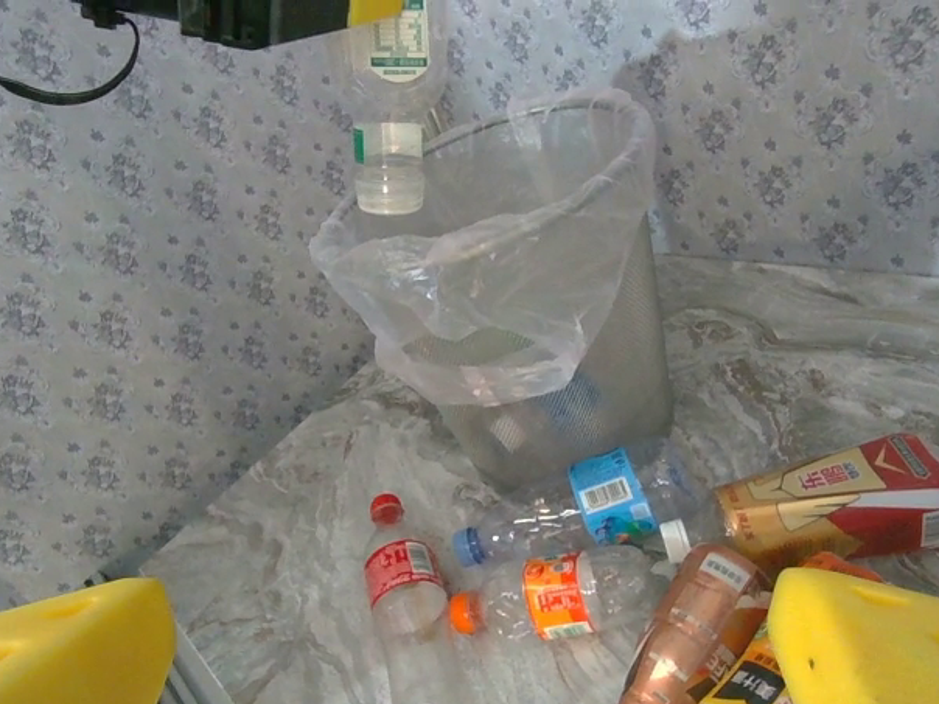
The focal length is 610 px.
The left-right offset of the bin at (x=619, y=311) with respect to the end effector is 114 millimeters to the right.
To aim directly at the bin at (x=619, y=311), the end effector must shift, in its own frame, down.
